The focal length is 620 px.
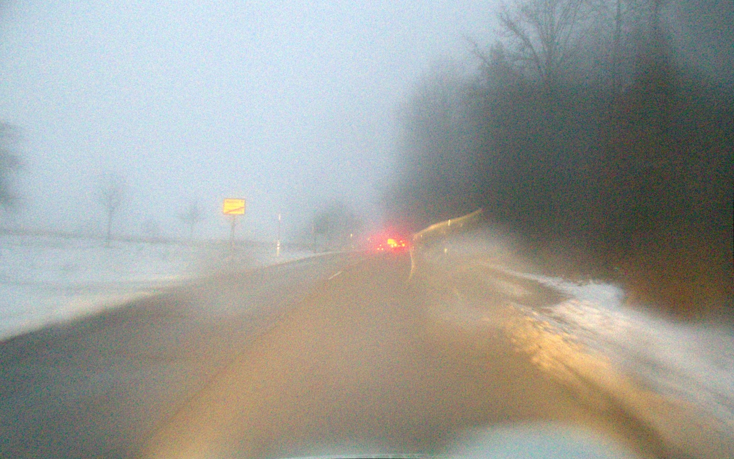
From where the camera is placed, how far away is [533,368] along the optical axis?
700 cm

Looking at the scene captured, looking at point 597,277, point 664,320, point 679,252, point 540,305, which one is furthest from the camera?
point 597,277

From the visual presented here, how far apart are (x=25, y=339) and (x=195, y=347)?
2467mm

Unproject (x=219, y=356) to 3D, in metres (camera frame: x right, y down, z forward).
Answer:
(-1.80, 1.46, 7.25)

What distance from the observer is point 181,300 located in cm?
1270

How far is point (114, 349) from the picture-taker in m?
7.74

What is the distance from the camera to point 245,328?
936cm

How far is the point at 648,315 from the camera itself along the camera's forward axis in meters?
10.7

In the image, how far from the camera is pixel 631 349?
7511 mm

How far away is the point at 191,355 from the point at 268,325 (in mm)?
2344

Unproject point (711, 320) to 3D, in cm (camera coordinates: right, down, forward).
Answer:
(489, 130, 891)

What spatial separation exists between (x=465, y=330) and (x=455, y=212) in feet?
79.9

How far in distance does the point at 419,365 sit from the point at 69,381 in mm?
3642

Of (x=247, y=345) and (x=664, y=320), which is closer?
(x=247, y=345)

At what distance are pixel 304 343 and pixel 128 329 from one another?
9.30 ft

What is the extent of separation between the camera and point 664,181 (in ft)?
65.7

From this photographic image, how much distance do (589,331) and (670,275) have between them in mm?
3012

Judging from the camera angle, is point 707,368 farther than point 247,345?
No

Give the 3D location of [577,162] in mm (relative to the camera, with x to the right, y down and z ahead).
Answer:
(6649, -1952, 20049)

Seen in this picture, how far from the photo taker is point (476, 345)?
8004mm

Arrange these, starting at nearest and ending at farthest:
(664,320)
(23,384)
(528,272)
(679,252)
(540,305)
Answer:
(23,384)
(679,252)
(664,320)
(540,305)
(528,272)

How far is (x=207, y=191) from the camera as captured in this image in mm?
25819

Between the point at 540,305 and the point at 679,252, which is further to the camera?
the point at 540,305
